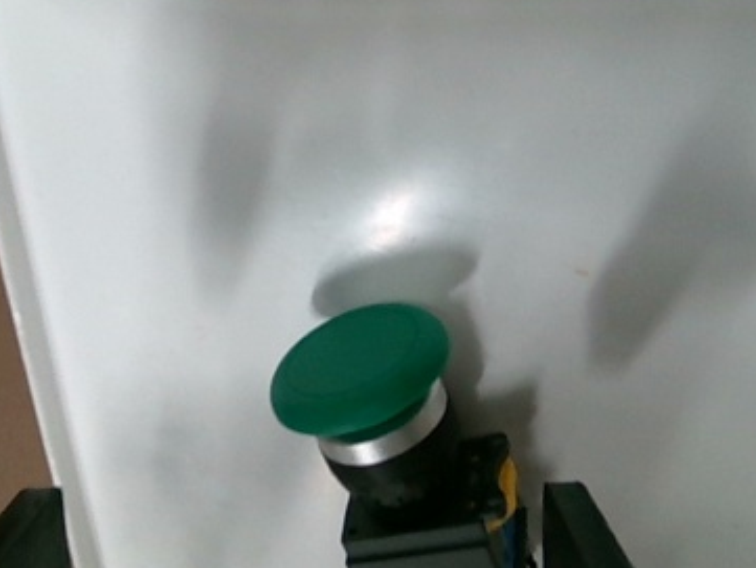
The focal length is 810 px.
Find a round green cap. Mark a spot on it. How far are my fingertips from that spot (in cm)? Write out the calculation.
Where the fingertips would meet: pixel (305, 502), depth ≈ 16.4 cm
Round green cap: pixel (365, 369), depth ≈ 16.8 cm
Ahead = object depth - fingertip depth = 16.8 - 16.4 = 0.4 cm
Right of the fingertips ≈ 1.2 cm
Down from the fingertips ≈ -2.6 cm
Straight-line distance = sqrt(ahead^2 + right^2 + down^2) = sqrt(0.4^2 + 1.2^2 + (-2.6)^2) = 2.9 cm
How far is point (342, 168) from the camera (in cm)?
18.5
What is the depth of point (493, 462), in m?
0.177
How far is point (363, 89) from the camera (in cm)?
17.8
